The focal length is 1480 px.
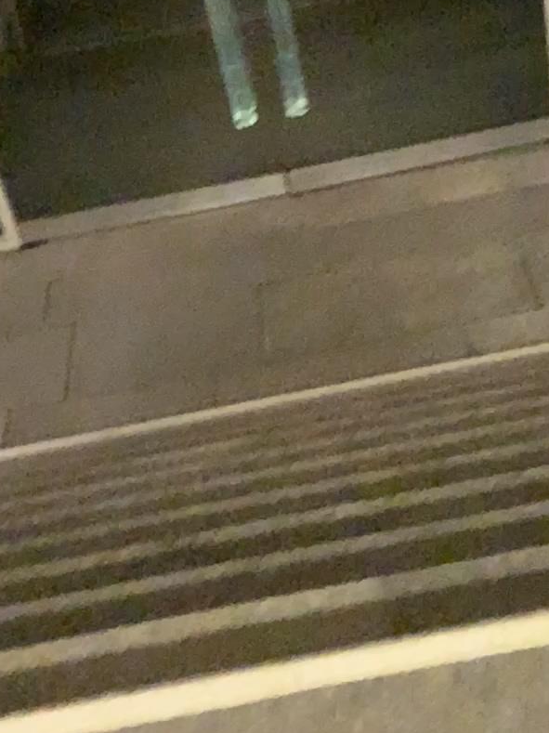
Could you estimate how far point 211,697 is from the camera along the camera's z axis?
1.89 m

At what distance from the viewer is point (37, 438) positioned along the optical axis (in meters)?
4.75

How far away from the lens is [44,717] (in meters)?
1.93

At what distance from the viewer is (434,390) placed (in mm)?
4228

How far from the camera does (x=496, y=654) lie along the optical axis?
185cm

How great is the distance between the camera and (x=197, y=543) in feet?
9.50

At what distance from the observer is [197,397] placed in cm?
491

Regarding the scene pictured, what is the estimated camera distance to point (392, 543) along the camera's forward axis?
100 inches
